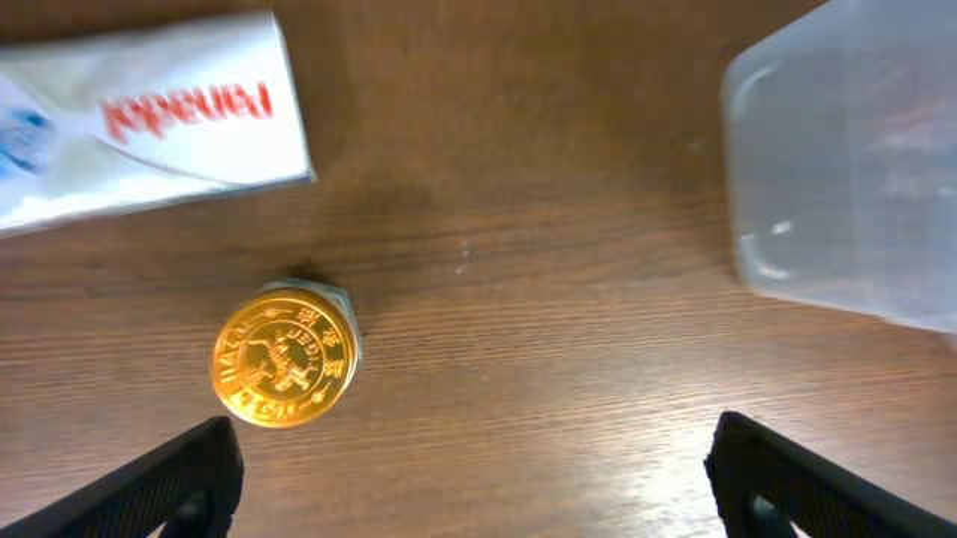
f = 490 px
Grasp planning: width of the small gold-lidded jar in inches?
It's about 1.6in across.
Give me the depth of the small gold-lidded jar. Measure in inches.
Around 5.4in.
